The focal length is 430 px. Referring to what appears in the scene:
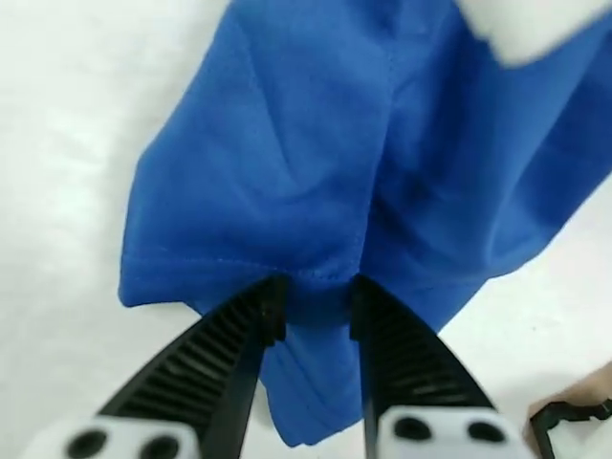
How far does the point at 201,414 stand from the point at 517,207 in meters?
0.120

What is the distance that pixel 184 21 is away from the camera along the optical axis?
118 millimetres

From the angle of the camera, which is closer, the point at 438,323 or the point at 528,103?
the point at 528,103

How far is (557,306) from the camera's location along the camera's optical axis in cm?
16.9

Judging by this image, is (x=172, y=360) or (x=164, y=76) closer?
(x=172, y=360)

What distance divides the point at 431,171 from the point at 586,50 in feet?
0.178

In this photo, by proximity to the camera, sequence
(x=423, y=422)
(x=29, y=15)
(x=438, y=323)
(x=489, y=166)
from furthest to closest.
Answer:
(x=438, y=323) → (x=489, y=166) → (x=29, y=15) → (x=423, y=422)

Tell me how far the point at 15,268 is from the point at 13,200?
2.6 centimetres

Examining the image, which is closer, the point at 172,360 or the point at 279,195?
the point at 172,360

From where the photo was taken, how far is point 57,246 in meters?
0.146

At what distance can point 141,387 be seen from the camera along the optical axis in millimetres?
86

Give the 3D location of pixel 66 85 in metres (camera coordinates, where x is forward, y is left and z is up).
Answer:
(0.124, 0.068, 0.041)

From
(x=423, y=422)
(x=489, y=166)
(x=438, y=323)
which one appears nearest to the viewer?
(x=423, y=422)

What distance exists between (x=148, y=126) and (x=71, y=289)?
6.8cm

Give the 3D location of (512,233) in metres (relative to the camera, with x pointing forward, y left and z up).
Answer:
(0.149, -0.071, -0.001)

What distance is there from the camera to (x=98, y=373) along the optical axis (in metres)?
0.171

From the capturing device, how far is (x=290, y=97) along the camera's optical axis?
12.3 centimetres

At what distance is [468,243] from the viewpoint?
0.143 metres

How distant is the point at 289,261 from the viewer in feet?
0.469

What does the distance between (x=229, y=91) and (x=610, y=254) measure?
0.147 metres

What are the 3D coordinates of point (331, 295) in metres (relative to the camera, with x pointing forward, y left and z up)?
(0.143, -0.008, -0.021)

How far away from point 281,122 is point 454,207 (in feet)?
0.205

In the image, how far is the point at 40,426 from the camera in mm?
183
